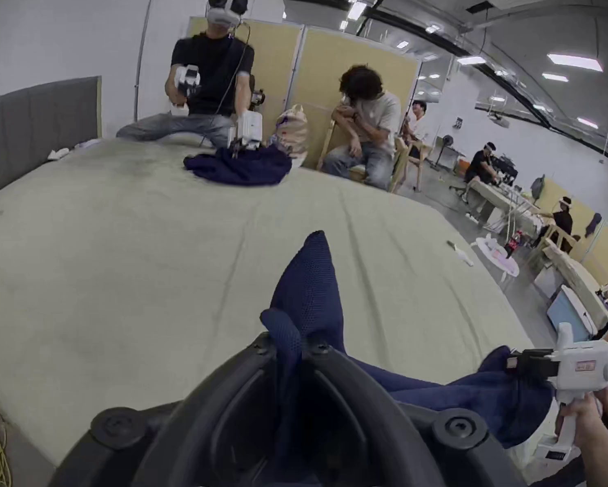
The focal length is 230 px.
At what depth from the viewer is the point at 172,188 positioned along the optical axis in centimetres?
61.8

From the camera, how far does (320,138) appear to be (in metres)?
1.845

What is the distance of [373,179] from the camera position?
1362mm

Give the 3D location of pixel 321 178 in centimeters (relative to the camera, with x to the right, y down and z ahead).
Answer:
(8.0, -29.1, 100.7)

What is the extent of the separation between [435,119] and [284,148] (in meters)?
7.182

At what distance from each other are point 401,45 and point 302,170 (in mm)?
7666

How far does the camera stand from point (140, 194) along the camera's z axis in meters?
0.550

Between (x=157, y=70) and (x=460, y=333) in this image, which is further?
(x=157, y=70)

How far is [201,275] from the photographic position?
1.298 feet

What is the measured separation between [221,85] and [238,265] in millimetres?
1097

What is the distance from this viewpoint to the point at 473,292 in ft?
1.908

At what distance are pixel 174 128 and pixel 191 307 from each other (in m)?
1.199

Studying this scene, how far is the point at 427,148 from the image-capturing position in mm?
2862

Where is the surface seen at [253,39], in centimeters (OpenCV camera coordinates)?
(-38.3, -167.1, 138.7)

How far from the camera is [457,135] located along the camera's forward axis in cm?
626.2

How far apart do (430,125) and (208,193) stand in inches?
319.22

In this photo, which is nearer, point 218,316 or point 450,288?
point 218,316

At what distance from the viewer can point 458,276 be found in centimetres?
63.1

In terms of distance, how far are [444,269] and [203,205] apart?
73.8 cm

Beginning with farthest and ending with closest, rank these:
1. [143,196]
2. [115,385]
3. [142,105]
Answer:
[142,105] → [143,196] → [115,385]

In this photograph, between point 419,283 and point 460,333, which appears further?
point 419,283

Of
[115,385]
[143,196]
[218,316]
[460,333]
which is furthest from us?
[143,196]

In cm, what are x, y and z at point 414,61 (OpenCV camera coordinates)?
(95.5, -149.2, 139.5)
